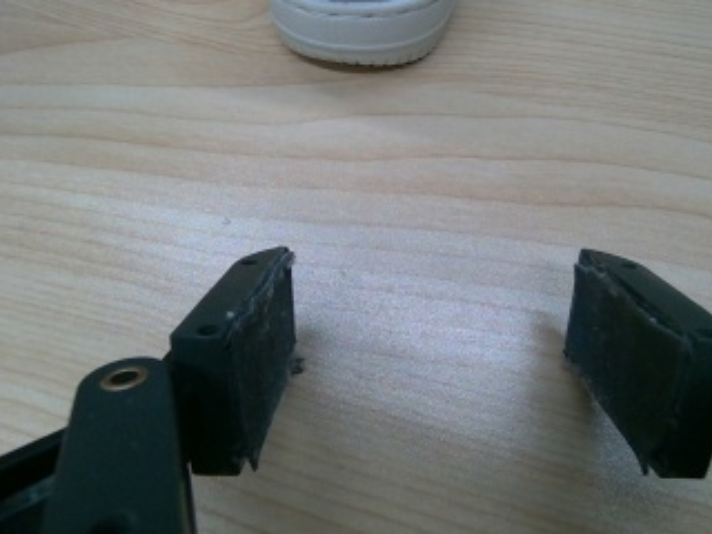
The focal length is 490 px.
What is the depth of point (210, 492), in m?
0.092
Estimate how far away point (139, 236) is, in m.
0.120
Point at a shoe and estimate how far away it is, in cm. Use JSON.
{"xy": [357, 32], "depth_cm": 13.5}
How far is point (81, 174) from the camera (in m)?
0.129
